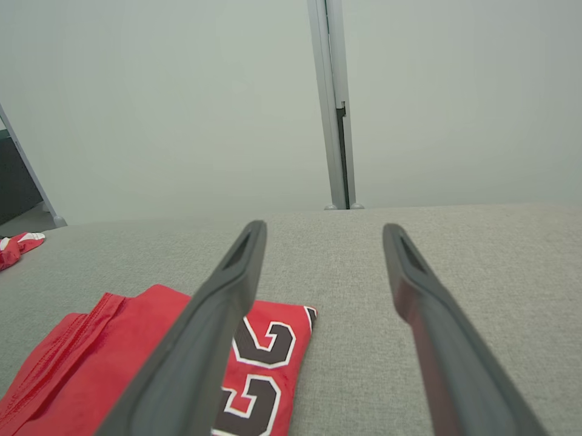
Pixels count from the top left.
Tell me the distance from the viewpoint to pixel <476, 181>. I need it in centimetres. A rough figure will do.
66 cm
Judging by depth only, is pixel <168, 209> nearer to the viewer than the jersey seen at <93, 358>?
No
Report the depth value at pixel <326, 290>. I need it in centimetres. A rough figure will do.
30 cm
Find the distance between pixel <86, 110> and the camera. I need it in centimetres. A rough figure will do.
87 cm
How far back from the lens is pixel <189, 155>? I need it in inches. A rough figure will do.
33 in
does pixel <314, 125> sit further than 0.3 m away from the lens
Yes
